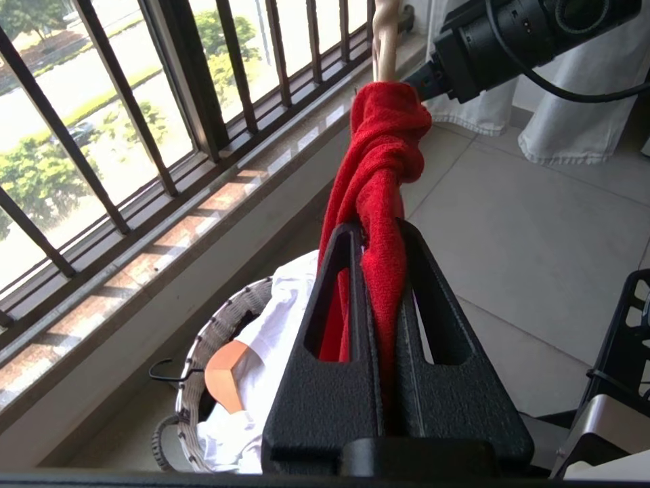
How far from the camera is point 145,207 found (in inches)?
38.28

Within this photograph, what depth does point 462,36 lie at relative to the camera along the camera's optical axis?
0.334 m

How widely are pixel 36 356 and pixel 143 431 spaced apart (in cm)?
30.6

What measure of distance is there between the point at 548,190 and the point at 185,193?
1.091 m

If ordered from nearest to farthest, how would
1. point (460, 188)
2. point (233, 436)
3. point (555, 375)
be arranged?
1. point (233, 436)
2. point (555, 375)
3. point (460, 188)

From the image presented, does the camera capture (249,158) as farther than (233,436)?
Yes

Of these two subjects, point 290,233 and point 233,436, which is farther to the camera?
point 290,233

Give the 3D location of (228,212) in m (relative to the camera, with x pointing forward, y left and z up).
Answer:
(1.030, 0.224, 0.073)

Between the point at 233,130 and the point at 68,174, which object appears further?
the point at 233,130

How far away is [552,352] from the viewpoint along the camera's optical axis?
1.050 m

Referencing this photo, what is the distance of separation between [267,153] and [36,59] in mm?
553

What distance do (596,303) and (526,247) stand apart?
23.2 cm

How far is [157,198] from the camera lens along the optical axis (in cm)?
98.9

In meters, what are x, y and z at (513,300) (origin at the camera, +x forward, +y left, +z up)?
(1.147, -0.499, -0.150)

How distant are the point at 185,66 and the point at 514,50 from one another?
75.4 centimetres

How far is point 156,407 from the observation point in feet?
3.388

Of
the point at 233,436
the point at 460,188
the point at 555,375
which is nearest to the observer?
the point at 233,436

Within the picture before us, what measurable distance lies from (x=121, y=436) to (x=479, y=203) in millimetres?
1162

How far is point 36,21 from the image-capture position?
0.675 m

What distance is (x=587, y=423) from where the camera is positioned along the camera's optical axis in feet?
1.602

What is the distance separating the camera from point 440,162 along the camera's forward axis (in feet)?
4.896

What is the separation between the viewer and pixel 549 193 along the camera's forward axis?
53.74 inches

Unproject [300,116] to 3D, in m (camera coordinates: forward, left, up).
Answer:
(1.228, 0.066, 0.354)
